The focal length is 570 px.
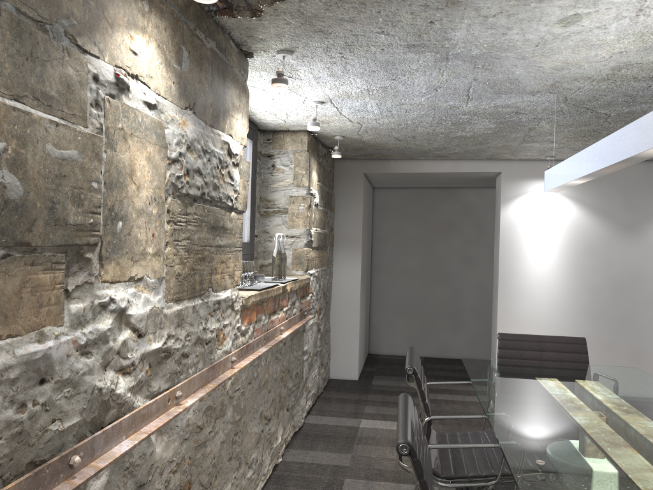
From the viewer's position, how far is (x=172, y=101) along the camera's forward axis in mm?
1783

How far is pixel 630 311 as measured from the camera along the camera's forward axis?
16.8ft

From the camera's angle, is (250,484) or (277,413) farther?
(277,413)

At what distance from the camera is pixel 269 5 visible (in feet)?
6.57

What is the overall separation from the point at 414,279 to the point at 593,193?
7.50 ft

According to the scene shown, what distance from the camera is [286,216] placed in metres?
4.22

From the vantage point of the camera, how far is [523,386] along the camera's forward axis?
2493 mm

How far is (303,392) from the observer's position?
13.5 feet

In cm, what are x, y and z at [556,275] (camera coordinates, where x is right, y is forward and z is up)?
(212, 522, -29)

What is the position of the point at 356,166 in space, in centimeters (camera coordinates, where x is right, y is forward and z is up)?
(29, 550, 76)

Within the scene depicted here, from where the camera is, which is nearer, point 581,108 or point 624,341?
point 581,108

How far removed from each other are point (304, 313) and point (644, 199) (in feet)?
11.0

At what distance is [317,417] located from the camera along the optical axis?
4278 millimetres

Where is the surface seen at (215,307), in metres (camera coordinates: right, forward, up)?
(-0.43, 2.21, -0.25)

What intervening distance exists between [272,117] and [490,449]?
2.43 metres

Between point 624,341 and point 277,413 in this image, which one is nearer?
point 277,413

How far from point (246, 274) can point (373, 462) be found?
1443 mm

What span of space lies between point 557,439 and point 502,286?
3.60 m

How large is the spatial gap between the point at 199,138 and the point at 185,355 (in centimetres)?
75

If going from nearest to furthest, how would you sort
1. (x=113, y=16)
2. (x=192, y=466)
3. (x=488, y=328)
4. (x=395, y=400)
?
(x=113, y=16) < (x=192, y=466) < (x=395, y=400) < (x=488, y=328)

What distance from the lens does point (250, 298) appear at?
262 cm

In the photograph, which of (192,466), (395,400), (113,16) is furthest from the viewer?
(395,400)

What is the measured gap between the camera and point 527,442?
1.77 meters
